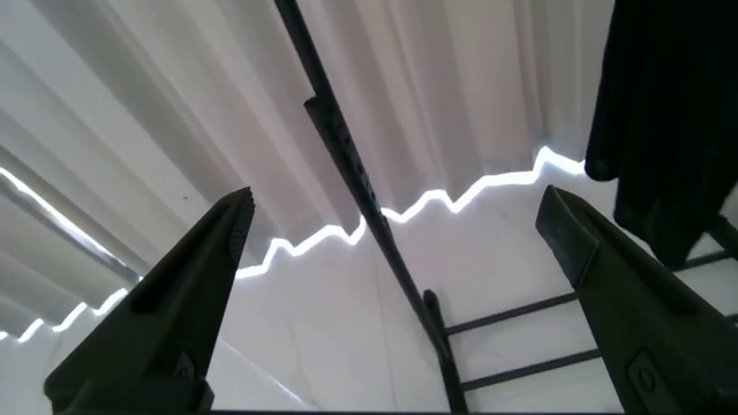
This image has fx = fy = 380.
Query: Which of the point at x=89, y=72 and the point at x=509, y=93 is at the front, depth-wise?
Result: point at x=89, y=72
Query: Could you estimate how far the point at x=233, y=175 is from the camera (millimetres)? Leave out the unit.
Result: 1172
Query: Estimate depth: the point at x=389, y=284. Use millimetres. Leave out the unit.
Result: 1101
